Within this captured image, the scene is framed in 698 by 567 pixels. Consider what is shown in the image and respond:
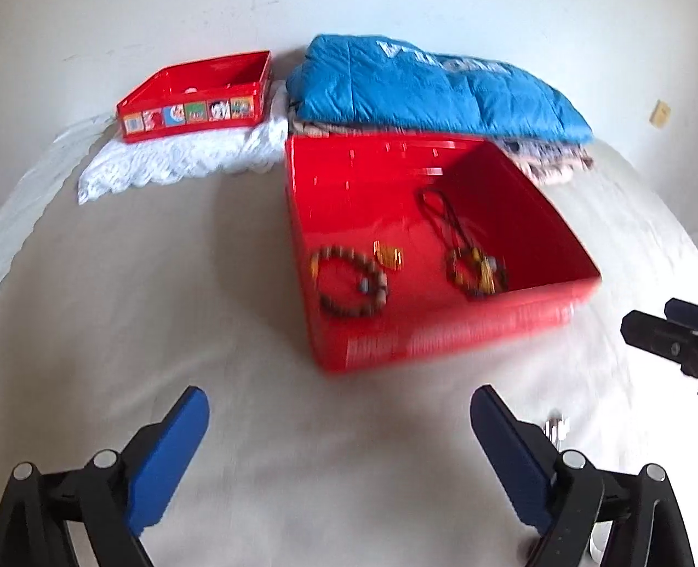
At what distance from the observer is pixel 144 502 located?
0.057 m

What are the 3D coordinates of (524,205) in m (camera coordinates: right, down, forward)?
(0.190, -0.087, 0.325)

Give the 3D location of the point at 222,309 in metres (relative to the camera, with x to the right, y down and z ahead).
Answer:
(-0.103, 0.021, 0.262)

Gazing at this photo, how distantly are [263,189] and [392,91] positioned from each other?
20.9 cm

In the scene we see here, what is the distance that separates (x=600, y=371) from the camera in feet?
0.816

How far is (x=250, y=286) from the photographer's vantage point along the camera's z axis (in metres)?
0.279

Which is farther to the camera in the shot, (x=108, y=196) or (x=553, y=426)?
(x=108, y=196)

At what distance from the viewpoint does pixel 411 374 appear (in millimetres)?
240

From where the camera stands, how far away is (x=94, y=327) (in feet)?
0.779

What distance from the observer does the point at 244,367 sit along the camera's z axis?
233 millimetres

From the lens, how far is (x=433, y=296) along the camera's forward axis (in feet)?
0.950

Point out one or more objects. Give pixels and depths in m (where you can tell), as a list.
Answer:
- brown bead bracelet (352, 282)
- small red box (195, 96): 0.380 m
- small gold pendant (387, 257): 0.307 m
- large red tray (447, 335): 0.223 m
- black cord (478, 275)
- blue quilted jacket (436, 89): 0.389 m

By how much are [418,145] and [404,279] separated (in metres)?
0.169

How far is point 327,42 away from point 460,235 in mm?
367

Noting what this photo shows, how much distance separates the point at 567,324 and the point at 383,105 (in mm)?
331

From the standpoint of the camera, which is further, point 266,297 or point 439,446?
point 266,297

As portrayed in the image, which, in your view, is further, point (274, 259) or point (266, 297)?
point (274, 259)

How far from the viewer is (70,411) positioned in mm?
187
